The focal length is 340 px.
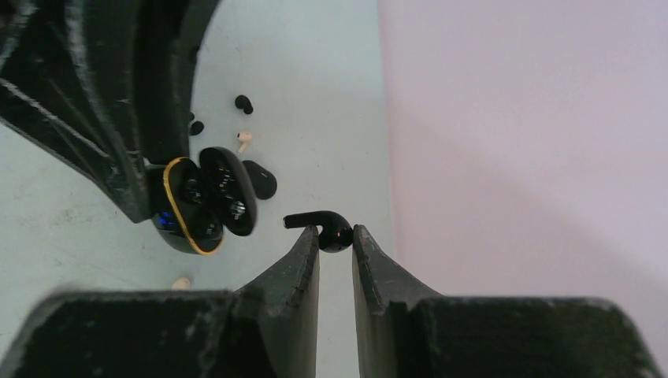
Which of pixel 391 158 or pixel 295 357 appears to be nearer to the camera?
pixel 295 357

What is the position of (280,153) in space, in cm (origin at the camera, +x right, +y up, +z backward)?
(-8.3, 5.3, -49.8)

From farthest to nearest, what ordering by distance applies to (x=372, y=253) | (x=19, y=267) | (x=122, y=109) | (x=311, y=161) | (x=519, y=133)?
(x=519, y=133), (x=311, y=161), (x=19, y=267), (x=122, y=109), (x=372, y=253)

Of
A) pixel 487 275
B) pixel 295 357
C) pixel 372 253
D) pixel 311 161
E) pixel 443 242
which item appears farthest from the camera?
pixel 443 242

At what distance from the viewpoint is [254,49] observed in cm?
46.3

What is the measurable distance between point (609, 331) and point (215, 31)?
46.9 centimetres

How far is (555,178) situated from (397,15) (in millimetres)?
464

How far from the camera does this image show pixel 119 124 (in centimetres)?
13.4

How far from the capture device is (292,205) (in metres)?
0.515

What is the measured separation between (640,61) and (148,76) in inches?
26.75

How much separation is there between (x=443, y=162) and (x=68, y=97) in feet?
2.165

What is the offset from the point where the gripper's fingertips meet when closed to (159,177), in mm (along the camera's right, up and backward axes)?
(-84, 24, -11)

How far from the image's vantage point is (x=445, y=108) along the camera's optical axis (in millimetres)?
696

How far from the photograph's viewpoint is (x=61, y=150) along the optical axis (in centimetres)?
15.3

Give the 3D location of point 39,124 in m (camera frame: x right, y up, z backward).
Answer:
(-0.130, 0.028, -0.147)

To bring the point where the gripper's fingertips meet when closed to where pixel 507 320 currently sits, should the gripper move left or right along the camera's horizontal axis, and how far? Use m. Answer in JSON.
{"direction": "right", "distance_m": 0.017}

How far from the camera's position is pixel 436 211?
0.727m

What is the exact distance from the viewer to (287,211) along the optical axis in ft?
1.662

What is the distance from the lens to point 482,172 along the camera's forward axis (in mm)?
665

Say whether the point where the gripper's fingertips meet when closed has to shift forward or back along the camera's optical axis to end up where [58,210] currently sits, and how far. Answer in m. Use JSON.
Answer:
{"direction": "forward", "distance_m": 0.136}

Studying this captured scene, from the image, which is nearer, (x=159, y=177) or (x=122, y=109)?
(x=122, y=109)

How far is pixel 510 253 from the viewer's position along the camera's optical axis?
2.131 ft

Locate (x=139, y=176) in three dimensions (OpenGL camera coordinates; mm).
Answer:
(-90, 6, -153)

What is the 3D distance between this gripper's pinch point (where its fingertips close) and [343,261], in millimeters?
482

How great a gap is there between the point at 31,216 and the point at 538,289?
28.97 inches

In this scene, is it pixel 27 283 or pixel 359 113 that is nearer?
pixel 27 283

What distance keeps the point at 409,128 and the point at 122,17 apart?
68.0cm
